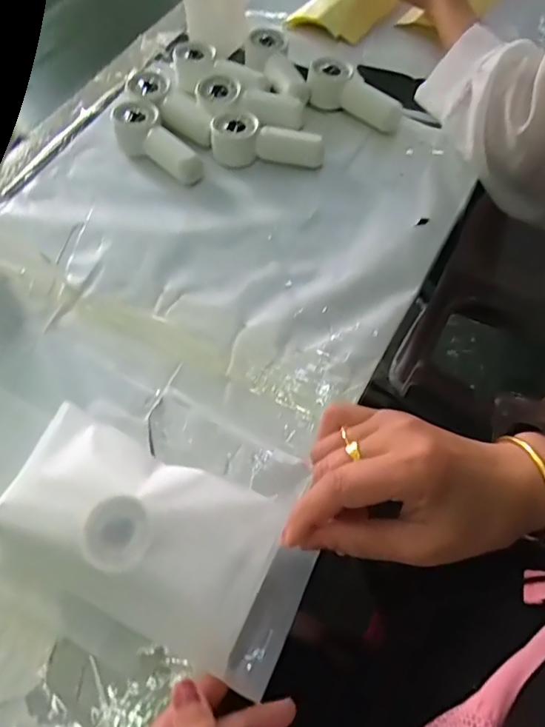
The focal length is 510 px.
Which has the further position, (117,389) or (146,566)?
(117,389)

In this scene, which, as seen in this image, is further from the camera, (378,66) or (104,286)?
(378,66)

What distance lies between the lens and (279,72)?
54.8cm

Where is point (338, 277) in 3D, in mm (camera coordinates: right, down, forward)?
(57, -74, 443)

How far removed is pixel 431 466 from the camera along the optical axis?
0.250 metres

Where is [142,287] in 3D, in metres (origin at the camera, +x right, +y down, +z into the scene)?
(-0.112, -0.065, 0.440)

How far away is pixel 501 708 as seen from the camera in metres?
0.301

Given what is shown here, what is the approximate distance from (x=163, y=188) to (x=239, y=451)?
0.282 m

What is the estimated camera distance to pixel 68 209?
49.1 cm

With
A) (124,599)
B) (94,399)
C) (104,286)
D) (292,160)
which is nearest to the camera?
(124,599)

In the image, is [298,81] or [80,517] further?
[298,81]

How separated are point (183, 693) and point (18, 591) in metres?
0.131

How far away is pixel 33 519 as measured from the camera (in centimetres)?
31.8

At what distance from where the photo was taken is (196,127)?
0.519 m

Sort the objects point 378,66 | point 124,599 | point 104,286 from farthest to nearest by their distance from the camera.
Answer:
1. point 378,66
2. point 104,286
3. point 124,599

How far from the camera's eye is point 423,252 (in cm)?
44.6

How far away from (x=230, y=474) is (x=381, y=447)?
12.6 cm

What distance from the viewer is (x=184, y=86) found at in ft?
1.838

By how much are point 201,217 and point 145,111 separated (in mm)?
141

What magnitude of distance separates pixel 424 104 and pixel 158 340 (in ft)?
1.258

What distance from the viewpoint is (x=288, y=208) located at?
0.482 meters

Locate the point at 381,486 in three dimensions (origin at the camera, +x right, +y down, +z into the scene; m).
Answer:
(0.055, 0.062, 0.258)

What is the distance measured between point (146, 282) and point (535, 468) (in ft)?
1.073
